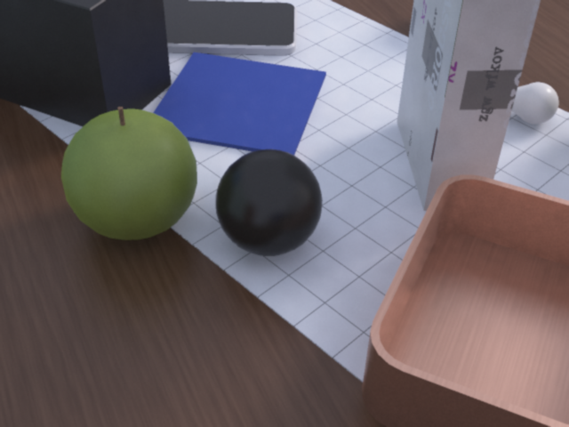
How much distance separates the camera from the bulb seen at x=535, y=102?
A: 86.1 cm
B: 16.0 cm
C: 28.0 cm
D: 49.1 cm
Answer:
D
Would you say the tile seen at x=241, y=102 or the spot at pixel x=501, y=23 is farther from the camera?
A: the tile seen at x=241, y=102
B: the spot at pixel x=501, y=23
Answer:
A
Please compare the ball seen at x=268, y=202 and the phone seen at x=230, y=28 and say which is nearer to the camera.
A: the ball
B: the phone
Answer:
A
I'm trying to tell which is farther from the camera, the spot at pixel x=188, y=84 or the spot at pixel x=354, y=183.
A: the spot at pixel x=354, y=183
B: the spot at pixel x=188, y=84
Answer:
B
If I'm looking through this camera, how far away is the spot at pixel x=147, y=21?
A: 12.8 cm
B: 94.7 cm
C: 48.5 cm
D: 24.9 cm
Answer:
C
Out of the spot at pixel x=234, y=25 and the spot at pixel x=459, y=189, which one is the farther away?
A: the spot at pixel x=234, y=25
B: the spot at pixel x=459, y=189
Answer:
A
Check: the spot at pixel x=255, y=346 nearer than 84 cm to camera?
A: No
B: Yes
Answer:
B
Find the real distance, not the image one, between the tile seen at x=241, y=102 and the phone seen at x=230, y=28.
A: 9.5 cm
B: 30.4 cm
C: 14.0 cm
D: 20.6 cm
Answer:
A
